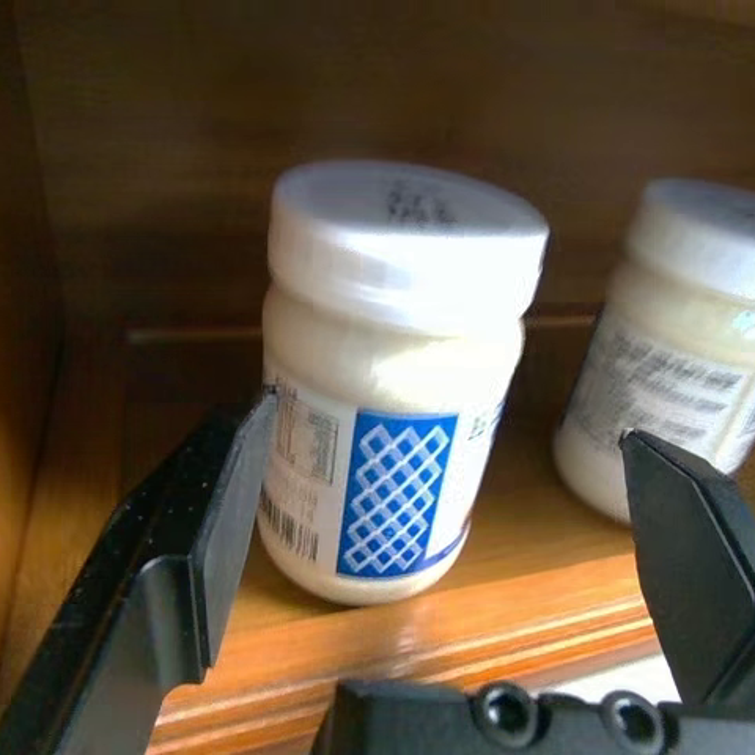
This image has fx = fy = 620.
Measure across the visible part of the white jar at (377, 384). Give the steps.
Actual size: about 5.5 cm
Edges: (264, 372), (503, 399)
Size in pixels = sqrt((503 - 264)^2 + (399 - 372)^2) = 241 px
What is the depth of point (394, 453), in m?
0.135
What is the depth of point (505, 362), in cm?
13.8
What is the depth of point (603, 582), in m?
0.179
